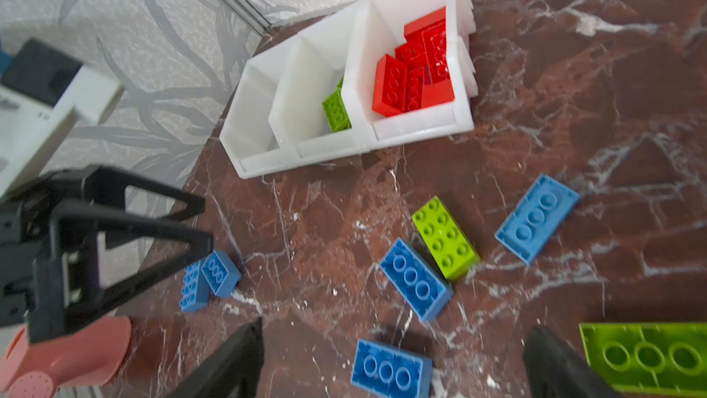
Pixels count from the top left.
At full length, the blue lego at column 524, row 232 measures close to 65 millimetres.
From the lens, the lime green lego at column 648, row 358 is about 177 millimetres away.
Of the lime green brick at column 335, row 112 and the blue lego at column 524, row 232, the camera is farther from the lime green brick.
